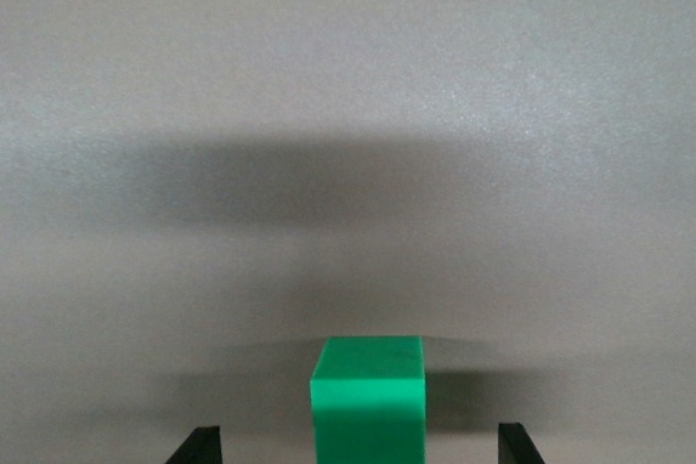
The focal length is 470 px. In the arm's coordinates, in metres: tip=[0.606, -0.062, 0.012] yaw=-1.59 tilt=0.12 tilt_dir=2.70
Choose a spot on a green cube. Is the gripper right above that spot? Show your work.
Green cube: pixel (368, 384)
Spot straight below the gripper: (360, 432)
Error right in the image ≈ 0.004 m
Error up in the image ≈ 0.028 m
Image right, in the arm's axes = (cos(yaw), sin(yaw)) = (cos(-1.59), sin(-1.59)) = (-0.019, -1.000)
Image up, in the arm's axes = (-sin(yaw), cos(yaw)) = (1.000, -0.019)
Move = error right * image right + error up * image up = 0.004 * (-0.019, -1.000) + 0.028 * (1.000, -0.019) = (0.028, -0.005) m
New position = tip + move = (0.606, -0.062) + (0.028, -0.005) = (0.634, -0.067) m
Distance to move = sqrt(0.028^2 + (-0.005)^2) = 0.028 m
Lined up (within 0.02 m)? 0.028 >= 0.02, so no
